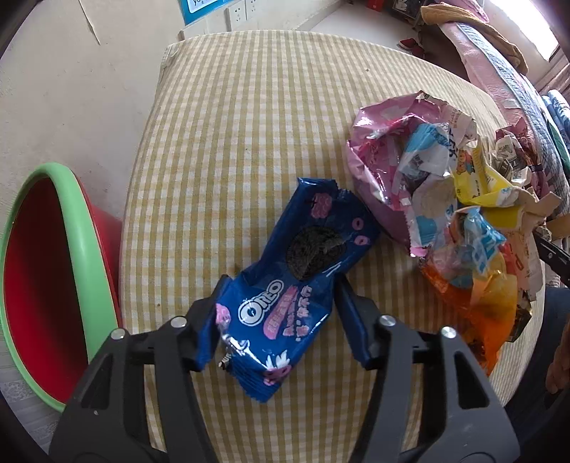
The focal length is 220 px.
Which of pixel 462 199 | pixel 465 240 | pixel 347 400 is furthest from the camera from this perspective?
pixel 462 199

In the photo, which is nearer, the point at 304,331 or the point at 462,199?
the point at 304,331

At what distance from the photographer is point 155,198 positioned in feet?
0.446

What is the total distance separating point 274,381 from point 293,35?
319 millimetres

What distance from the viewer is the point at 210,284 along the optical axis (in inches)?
4.93

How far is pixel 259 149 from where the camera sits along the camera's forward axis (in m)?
0.150

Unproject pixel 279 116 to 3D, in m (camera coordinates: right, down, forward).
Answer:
(-0.003, -0.084, 0.159)

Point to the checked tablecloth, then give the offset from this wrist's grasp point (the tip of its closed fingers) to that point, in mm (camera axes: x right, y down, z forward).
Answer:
(249, 124), offset (-26, -110, 24)

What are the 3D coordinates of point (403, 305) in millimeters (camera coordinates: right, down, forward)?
(83, 57, 129)

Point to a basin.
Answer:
[82,249]

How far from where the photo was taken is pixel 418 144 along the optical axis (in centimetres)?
11.0

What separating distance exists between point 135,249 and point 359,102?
0.219 meters

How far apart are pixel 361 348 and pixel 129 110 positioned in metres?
0.496

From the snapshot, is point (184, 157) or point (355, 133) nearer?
point (355, 133)

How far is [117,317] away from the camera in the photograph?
0.351 feet

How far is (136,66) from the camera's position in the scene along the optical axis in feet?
0.859

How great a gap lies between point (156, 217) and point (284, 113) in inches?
4.90

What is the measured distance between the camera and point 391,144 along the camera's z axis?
0.114 metres

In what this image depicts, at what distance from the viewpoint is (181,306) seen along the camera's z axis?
0.395 ft
